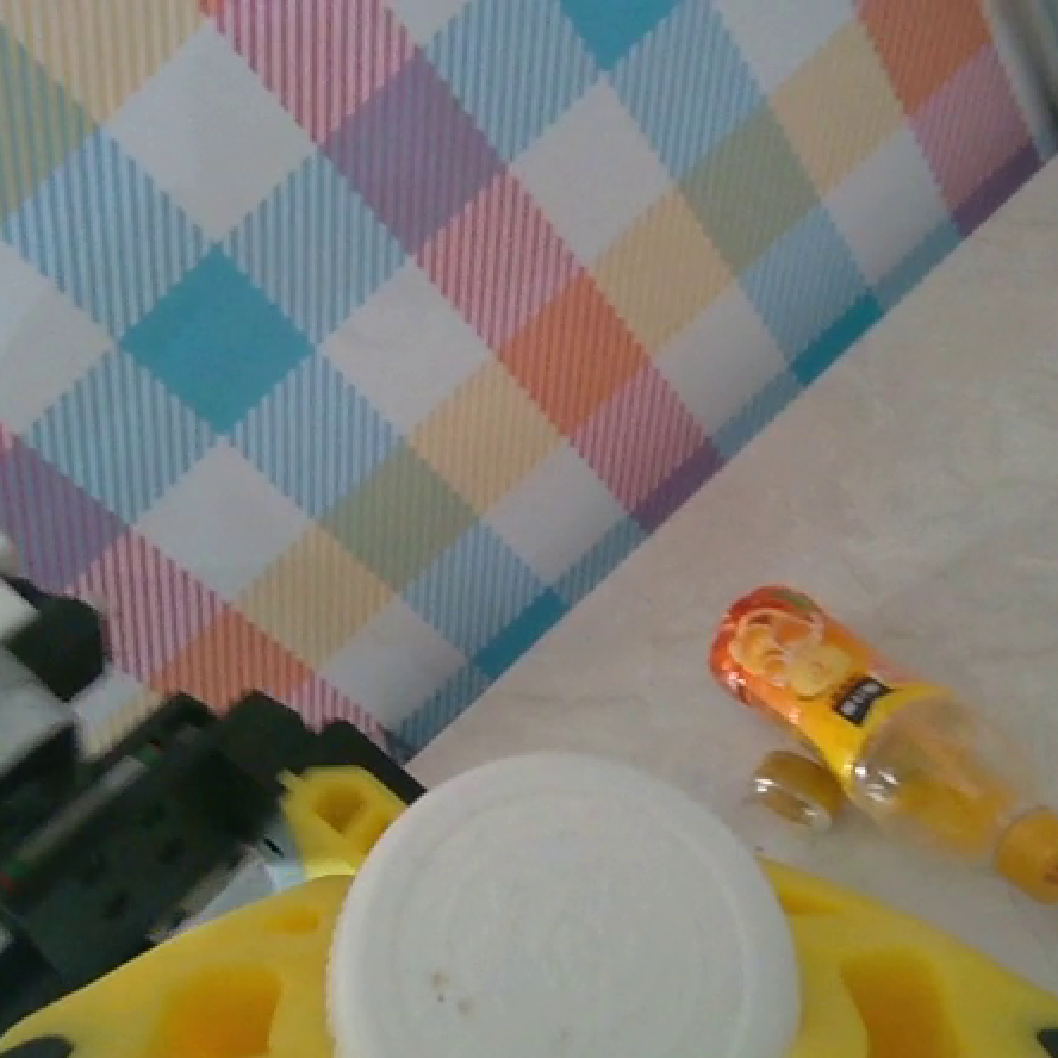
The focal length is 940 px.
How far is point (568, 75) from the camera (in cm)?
60.4
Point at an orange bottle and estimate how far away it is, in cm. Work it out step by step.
Pixel: (904, 749)
Edge pixels: (859, 807), (948, 692)
Size in pixels = sqrt((948 - 859)**2 + (807 - 692)**2) = 145 px
Real size ~ 6.1 cm
Distance = focal length * real size / size in pixels = 940 * 6.1 / 145 = 39.5 cm
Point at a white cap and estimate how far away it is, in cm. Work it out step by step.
Pixel: (565, 951)
Edge pixels: (332, 948), (792, 948)
Size in pixels = 792 - 332 = 460 px
Real size ~ 3.0 cm
Distance = focal length * real size / size in pixels = 940 * 3.0 / 460 = 6.1 cm
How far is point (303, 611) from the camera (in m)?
0.694
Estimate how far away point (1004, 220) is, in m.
0.664
